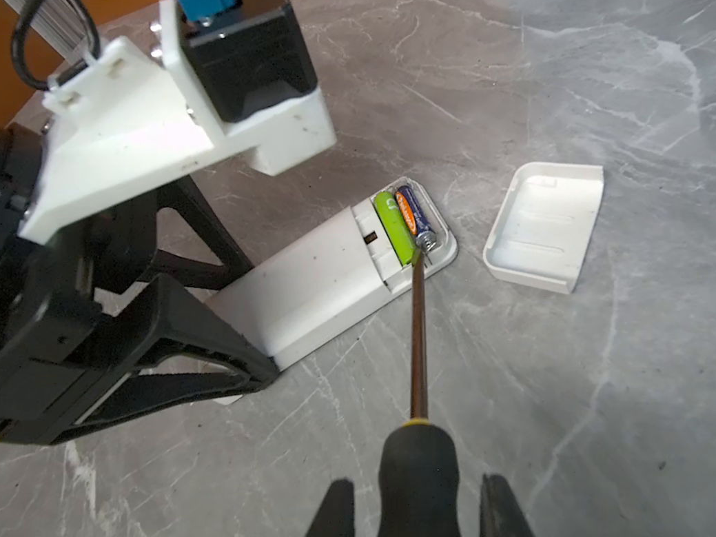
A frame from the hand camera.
Question: Estimate the camera's range to the surface at <150, 292>.
A) 15.5 cm
B) 9.8 cm
C) 6.2 cm
Answer: A

Question: What's the camera's distance to the surface at <240, 15>?
A) 111.9 cm
B) 12.5 cm
C) 53.9 cm
D) 26.0 cm
Answer: B

Question: From where this photo was taken, how far away is the surface at <63, 79>?
A) 6.3 cm
B) 27.9 cm
C) 13.2 cm
Answer: C

Question: Between the surface at <232, 451> and the surface at <255, 131>, which is nearer the lens?
A) the surface at <232, 451>
B) the surface at <255, 131>
Answer: B

Question: Now find how far the surface at <255, 131> is from the surface at <150, 292>.
A) 9.0 cm
B) 5.8 cm
Answer: B

Question: Find the depth of the surface at <351, 353>.
A) 34.9 cm
B) 20.9 cm
Answer: B

Question: How far apart, point to point, are the surface at <232, 451> and the surface at <240, 15>?
A) 5.8 cm
B) 16.4 cm
C) 9.8 cm
Answer: B

Question: How far away from the viewer does the surface at <167, 138> sit?
A) 27.7 cm
B) 14.0 cm
Answer: B

